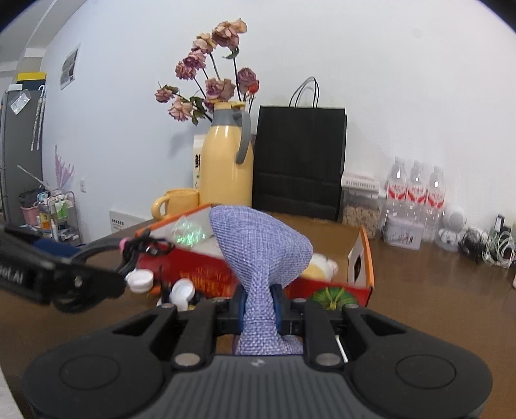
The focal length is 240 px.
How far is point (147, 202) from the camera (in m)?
1.075
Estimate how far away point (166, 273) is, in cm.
32.4
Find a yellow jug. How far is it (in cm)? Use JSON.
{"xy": [226, 154], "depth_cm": 54.8}
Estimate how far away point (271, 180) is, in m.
0.669
